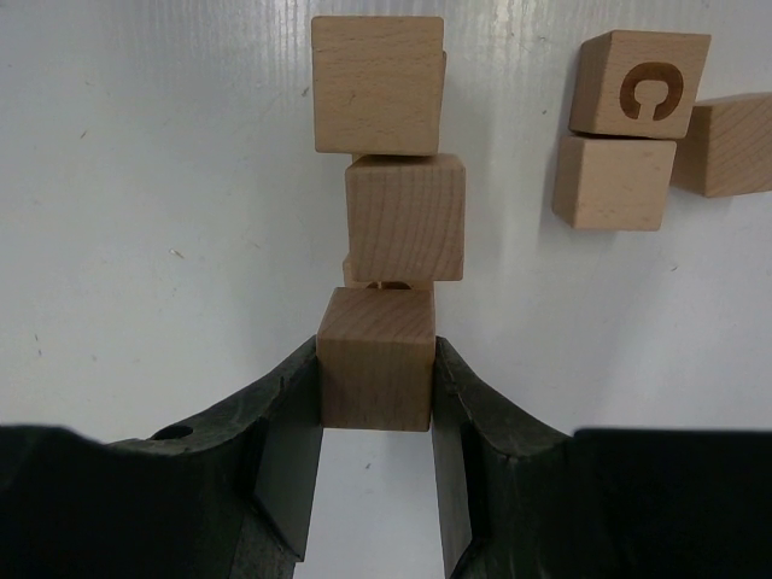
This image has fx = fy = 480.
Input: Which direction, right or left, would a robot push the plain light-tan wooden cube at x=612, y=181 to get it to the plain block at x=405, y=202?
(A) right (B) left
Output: (B)
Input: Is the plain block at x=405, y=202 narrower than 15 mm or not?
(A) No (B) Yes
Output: (A)
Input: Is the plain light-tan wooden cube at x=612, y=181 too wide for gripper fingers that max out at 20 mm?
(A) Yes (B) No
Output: (A)
